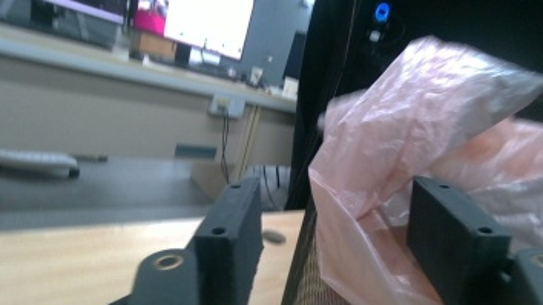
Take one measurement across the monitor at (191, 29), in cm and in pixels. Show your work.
True size ≈ 57.2 cm
Edges: (138, 29), (247, 29)
Size in pixels = 247 - 138 = 109 px
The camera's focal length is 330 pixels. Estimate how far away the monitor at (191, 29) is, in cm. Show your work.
Distance from the camera = focal length × true size / size in pixels = 330 × 57.2 / 109 = 173.2 cm
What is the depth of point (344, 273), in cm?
10.6
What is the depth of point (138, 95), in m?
1.39
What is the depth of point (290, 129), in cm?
191.1
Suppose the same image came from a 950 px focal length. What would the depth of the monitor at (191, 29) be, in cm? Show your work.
Distance from the camera = focal length × true size / size in pixels = 950 × 57.2 / 109 = 498.5 cm
